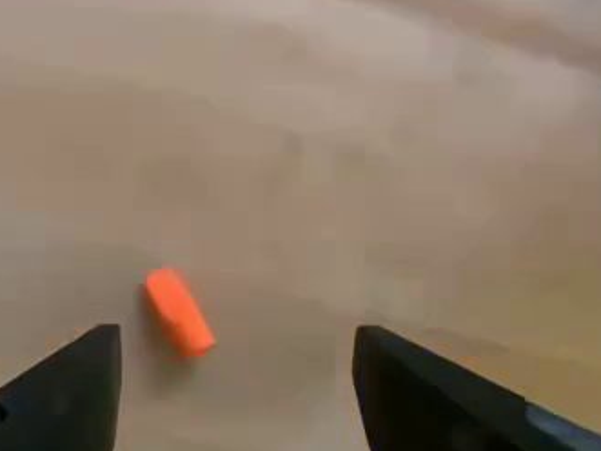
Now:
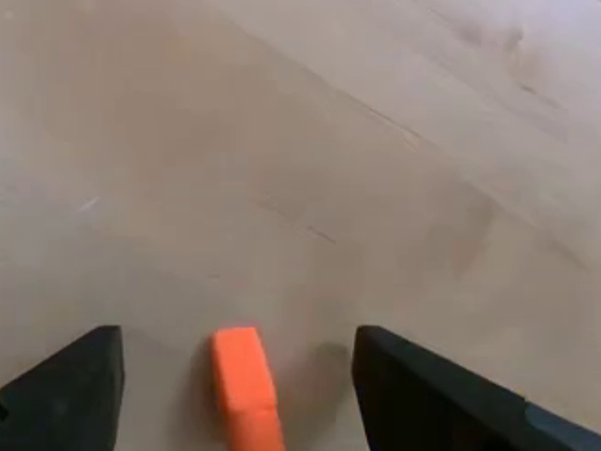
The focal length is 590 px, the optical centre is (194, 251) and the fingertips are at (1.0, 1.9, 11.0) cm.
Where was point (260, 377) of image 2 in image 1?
[184, 299]
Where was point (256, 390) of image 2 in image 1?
[183, 307]
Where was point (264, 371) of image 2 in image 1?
[186, 295]
